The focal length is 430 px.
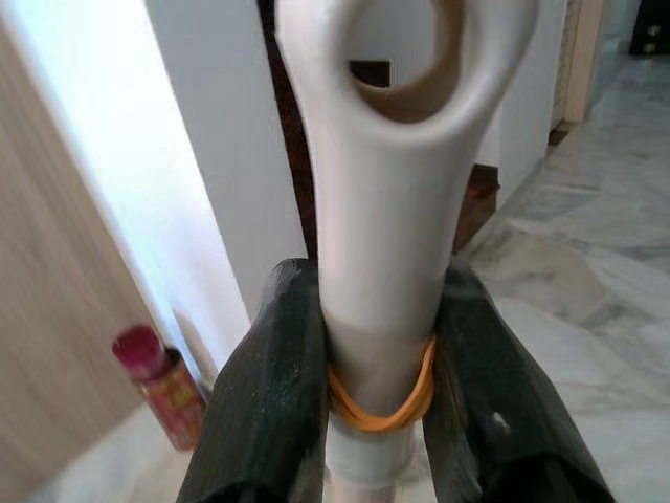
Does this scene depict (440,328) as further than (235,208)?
No

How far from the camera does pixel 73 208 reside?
33.81 inches

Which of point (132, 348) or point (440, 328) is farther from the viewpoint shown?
point (132, 348)

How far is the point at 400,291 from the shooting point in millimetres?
63

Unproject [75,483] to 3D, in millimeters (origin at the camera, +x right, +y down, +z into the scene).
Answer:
(-583, 517, 943)

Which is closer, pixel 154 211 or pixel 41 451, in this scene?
pixel 154 211

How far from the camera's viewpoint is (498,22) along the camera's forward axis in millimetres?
75

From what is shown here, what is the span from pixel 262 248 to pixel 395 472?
58.9cm

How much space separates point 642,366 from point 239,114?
3.405 ft

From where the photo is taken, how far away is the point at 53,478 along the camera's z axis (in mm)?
962

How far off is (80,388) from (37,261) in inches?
12.45

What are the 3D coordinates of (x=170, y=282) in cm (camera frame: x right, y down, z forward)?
(-33.3, 6.5, 83.9)

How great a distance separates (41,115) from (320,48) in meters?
0.932

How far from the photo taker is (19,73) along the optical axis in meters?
0.764

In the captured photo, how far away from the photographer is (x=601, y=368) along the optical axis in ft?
3.289

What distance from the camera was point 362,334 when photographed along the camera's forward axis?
2.64 inches

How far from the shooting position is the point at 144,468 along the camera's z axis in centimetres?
94.8

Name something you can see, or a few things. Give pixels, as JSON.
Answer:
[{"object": "orange rubber band", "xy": [383, 422]}]
